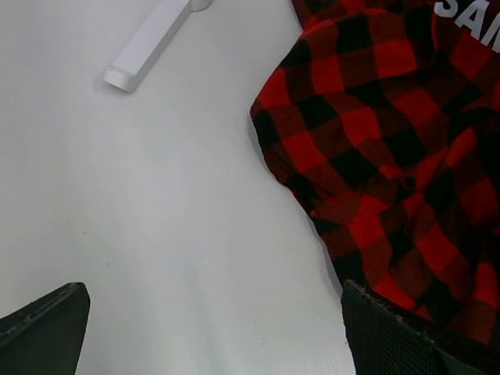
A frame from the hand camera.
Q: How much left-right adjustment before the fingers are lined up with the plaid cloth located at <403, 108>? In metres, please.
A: right 0.223 m
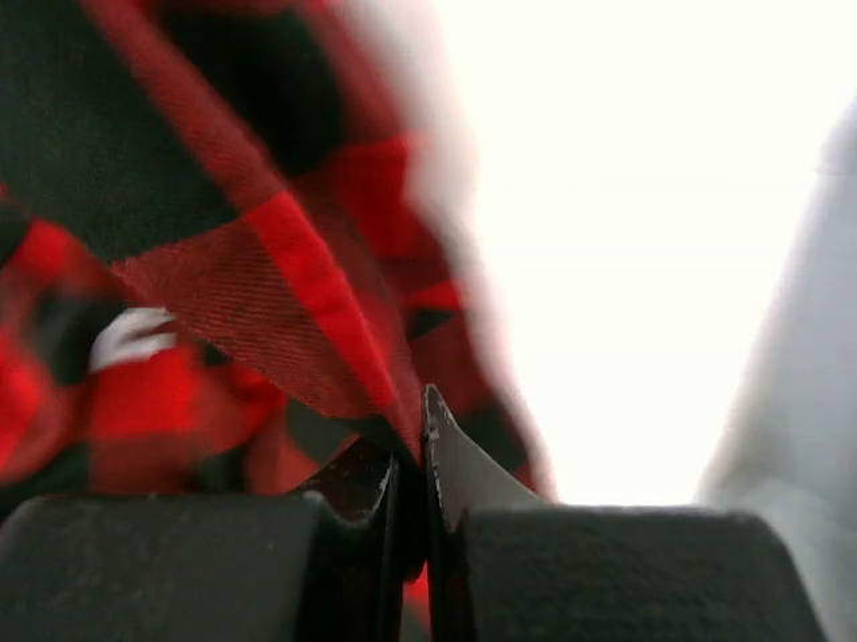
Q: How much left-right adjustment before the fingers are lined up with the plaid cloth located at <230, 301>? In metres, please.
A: left 0.037 m
